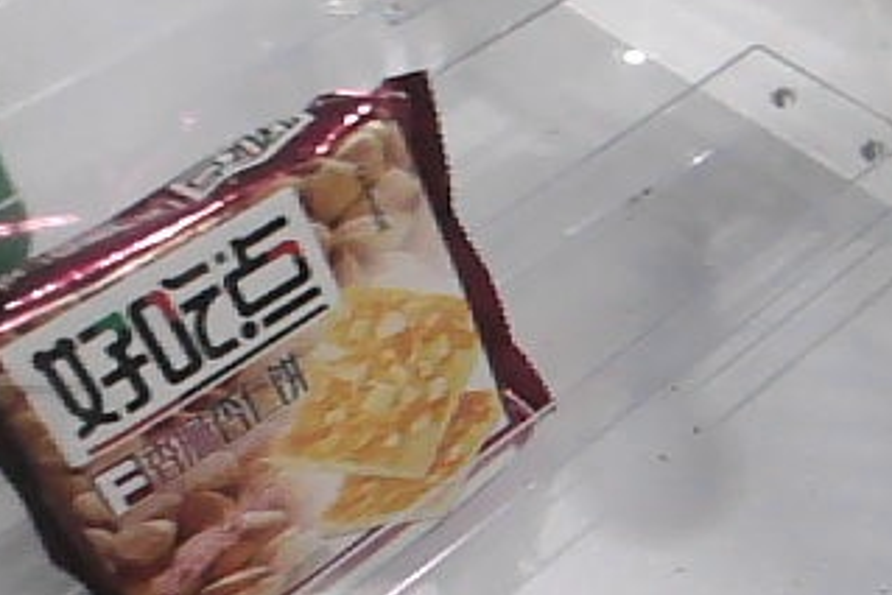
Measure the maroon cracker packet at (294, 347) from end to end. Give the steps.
Real span ≈ 13.7 cm
Edges: (33, 516), (468, 236)
Span in the image = sqrt((468 - 33)^2 + (516 - 236)^2) = 517 px
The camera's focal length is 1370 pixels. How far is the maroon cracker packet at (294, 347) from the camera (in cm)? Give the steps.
Depth = focal length * real span / span in the image = 1370 * 13.7 / 517 = 36.3 cm
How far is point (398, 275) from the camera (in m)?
0.372
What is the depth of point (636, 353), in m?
0.473
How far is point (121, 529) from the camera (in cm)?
34.3
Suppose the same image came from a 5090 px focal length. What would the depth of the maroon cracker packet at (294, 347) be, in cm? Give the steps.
Depth = focal length * real span / span in the image = 5090 * 13.7 / 517 = 134.9 cm
